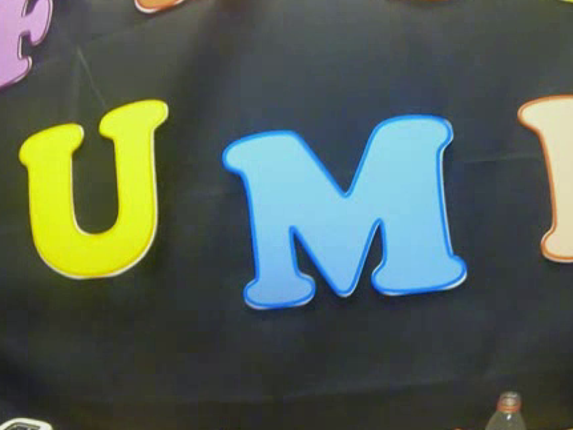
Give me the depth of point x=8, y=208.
75.1 centimetres
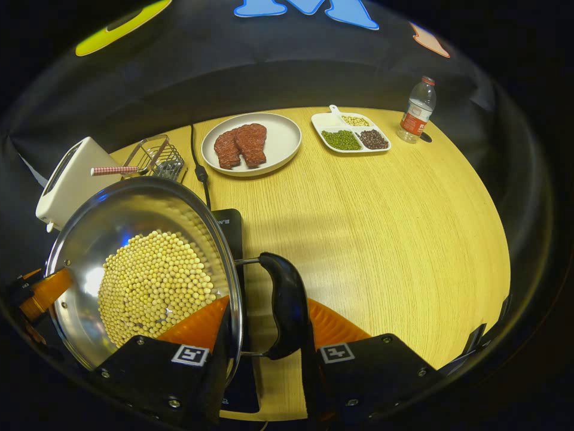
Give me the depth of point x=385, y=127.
42.2 centimetres
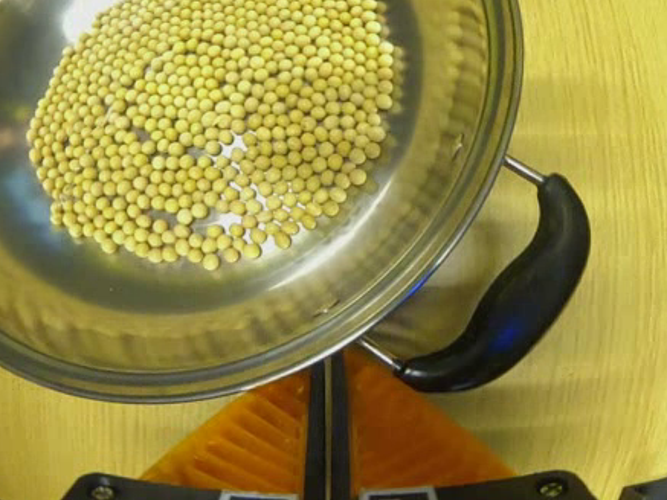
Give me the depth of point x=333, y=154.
18.8 centimetres
